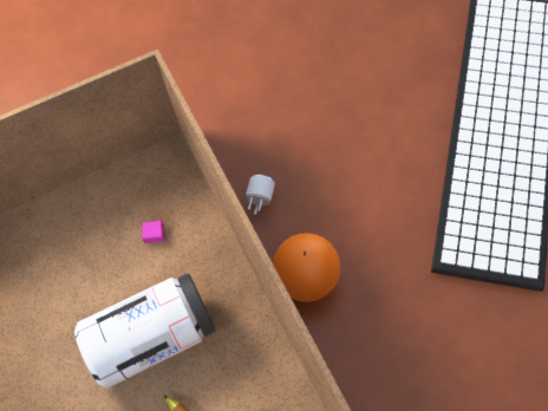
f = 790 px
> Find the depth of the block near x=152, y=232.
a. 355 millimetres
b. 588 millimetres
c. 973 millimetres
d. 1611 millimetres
c
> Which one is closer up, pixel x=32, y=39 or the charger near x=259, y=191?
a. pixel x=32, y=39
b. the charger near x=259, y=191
b
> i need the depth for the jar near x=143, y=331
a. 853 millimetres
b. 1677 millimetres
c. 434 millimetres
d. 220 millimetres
a
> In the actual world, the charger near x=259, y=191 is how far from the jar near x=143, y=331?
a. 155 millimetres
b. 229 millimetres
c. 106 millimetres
b
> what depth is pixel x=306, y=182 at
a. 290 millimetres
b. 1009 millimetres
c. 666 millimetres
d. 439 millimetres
b
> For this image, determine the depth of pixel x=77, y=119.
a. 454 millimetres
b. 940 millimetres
b
